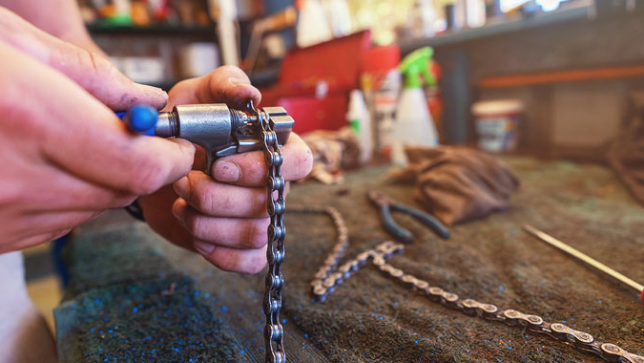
Query: Based on this photo, what's the distance between the bottle with trigger sprayer seen at (x=414, y=107) and the red toolbox seen at (x=319, y=82) (centimetres)?
Result: About 20.4 centimetres
Query: Tell me the actual length of the bottle with trigger sprayer seen at (x=414, y=107). Answer in centimetres.
Result: About 20.7 centimetres
Query: Depth comparison between the pliers seen at (x=405, y=209) and the bottle with trigger sprayer seen at (x=414, y=107): which is farther?
Result: The bottle with trigger sprayer
